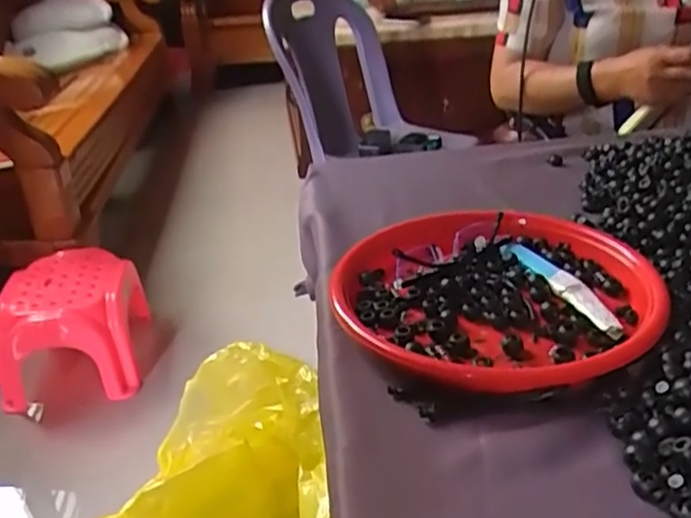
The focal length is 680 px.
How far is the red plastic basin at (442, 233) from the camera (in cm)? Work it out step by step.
Edge pixels: (329, 301), (670, 301)
True size ≈ 27.9 cm
Size in the image = 670 - 329 = 341 px
Depth = focal length × true size / size in the image = 680 × 27.9 / 341 = 55.6 cm
